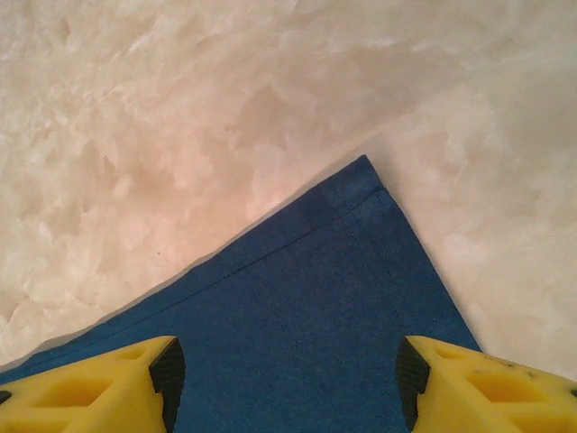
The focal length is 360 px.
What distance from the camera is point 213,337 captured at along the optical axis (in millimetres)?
199

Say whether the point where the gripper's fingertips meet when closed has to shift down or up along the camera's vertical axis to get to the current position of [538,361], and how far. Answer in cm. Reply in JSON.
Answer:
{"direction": "down", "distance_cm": 2.3}

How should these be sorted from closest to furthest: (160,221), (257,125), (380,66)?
1. (380,66)
2. (257,125)
3. (160,221)

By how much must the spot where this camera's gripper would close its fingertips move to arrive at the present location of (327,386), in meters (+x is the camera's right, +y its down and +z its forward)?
(0.019, 0.047, 0.082)

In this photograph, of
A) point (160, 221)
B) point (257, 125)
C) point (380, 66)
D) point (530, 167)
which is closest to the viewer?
point (530, 167)

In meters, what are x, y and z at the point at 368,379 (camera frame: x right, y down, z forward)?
(0.038, 0.076, 0.168)

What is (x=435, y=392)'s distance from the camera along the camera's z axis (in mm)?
71

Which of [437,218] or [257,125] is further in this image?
[257,125]

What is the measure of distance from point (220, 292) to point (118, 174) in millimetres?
107

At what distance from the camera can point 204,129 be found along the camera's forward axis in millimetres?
208

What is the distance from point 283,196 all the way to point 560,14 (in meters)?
0.143

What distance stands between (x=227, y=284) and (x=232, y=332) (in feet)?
0.086

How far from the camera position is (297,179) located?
7.32 inches

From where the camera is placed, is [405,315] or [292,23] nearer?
[405,315]

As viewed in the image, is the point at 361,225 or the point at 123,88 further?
the point at 123,88

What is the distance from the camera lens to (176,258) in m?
0.213

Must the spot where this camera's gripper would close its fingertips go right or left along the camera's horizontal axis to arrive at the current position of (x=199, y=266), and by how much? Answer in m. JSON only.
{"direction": "left", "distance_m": 0.052}

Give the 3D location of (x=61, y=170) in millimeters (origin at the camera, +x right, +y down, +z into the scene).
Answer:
(-162, -36, 251)

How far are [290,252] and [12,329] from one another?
235 millimetres

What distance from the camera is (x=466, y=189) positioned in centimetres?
15.7

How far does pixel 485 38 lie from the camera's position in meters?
0.156

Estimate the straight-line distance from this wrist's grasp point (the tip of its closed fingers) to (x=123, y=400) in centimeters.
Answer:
4.3

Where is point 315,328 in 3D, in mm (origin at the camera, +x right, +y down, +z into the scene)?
(13, 55, 178)

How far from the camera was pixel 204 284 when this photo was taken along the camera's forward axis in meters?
0.203

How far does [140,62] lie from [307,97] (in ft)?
0.395

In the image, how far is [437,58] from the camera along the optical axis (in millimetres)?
163

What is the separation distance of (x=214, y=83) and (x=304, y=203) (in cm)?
9.1
